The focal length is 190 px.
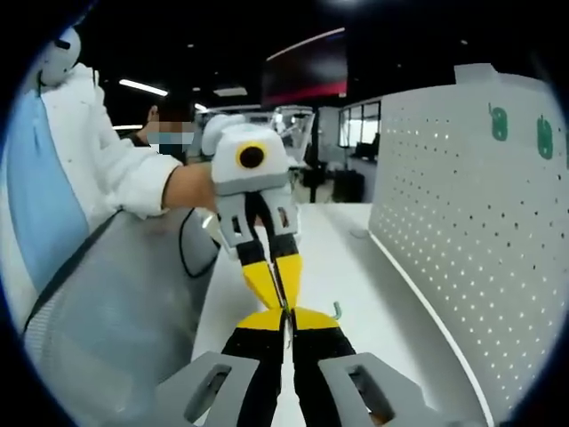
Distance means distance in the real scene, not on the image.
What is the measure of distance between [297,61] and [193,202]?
34.01 inches

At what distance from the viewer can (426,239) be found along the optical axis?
0.884 feet

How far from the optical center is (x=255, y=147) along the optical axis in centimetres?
15.5

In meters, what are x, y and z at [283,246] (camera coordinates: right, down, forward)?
(-0.004, 0.022, 0.156)

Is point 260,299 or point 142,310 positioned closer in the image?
point 260,299

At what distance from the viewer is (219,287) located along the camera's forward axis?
306 millimetres

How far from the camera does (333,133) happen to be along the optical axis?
4843mm

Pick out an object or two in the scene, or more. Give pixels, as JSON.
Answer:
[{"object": "short green curl", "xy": [337, 310]}]

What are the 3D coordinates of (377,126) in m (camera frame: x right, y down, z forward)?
(2.422, -2.538, 4.229)

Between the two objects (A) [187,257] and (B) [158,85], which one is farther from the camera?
(B) [158,85]

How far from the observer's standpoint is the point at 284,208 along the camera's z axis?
7.21 inches

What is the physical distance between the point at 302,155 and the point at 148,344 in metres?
0.882

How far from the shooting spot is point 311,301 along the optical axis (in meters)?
0.289

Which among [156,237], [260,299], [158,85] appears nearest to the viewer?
[260,299]

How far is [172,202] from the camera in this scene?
0.247 metres

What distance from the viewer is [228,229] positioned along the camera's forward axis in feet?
0.538

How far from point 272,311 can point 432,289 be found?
300mm

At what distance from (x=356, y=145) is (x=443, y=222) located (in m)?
2.835
